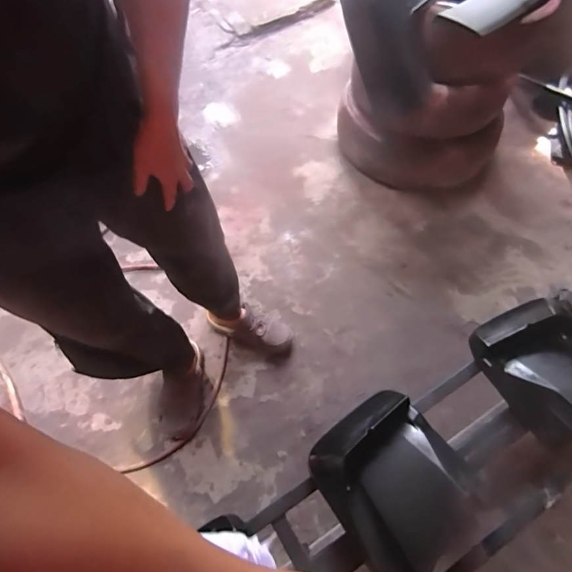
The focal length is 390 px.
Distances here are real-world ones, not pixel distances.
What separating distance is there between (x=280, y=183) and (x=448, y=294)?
71.9 cm

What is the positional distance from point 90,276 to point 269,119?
121.3 centimetres

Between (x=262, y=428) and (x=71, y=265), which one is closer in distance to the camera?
(x=71, y=265)

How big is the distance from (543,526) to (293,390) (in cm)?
70.5

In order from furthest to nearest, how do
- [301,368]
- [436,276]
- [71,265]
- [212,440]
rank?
[436,276], [301,368], [212,440], [71,265]

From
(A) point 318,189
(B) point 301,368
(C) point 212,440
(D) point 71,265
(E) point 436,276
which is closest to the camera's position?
(D) point 71,265

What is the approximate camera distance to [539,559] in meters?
0.896

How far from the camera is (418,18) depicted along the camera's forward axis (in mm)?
1115

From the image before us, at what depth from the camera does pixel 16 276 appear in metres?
0.595

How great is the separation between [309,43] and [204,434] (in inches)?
72.27

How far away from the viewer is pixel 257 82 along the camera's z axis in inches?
71.09

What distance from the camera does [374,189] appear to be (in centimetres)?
145.1

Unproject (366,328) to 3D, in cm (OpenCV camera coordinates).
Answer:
(25.0, 13.3, 120.0)

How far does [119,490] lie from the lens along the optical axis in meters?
0.263

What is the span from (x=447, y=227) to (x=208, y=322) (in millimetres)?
888

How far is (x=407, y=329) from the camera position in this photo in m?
1.180

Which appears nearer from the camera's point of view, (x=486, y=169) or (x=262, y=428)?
(x=262, y=428)

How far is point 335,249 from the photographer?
4.321ft

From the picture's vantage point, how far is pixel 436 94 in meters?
1.217

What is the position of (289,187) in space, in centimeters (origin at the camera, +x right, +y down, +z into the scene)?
(1.6, -36.4, 147.2)

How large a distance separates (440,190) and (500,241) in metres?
0.276

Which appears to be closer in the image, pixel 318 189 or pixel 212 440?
pixel 212 440

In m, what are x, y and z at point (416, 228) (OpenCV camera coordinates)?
(0.466, -0.202, 1.392)
